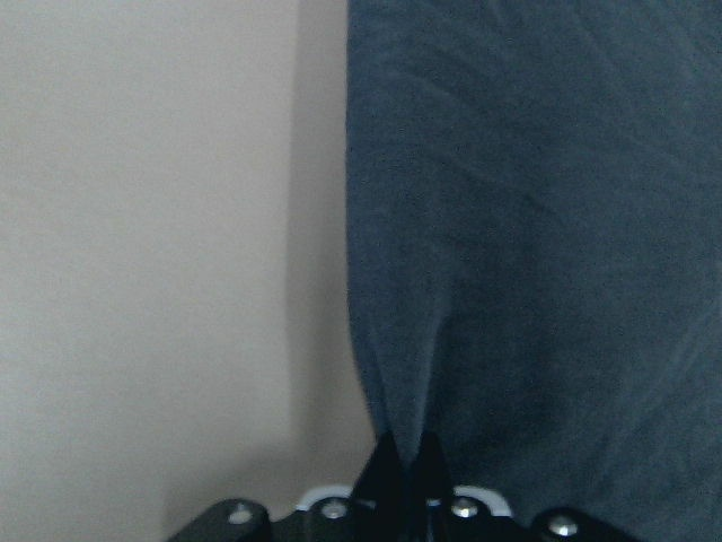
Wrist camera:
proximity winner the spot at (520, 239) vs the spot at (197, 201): The spot at (197, 201).
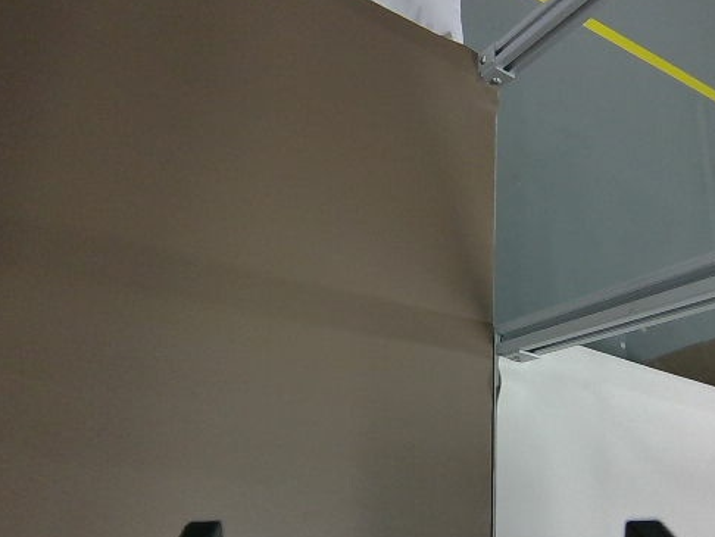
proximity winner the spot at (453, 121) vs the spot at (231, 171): The spot at (231, 171).
